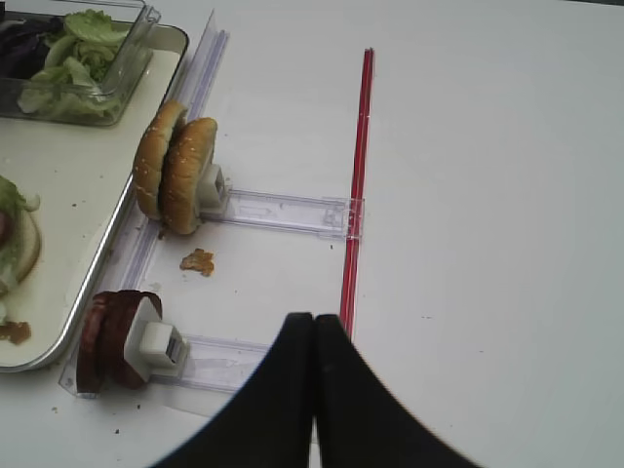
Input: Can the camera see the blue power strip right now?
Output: No
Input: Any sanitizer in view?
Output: No
Input: Checking: how far is the crumb at (197, 261) from my camera right now?
Output: Roughly 30.1 centimeters
Input: Is the spot at (517, 158) at less than 27 centimeters from the camera?
Output: No
Input: Where in the image do you see the red strip, and how far from the camera (in centimetres)?
Output: (356, 185), 34.0 centimeters
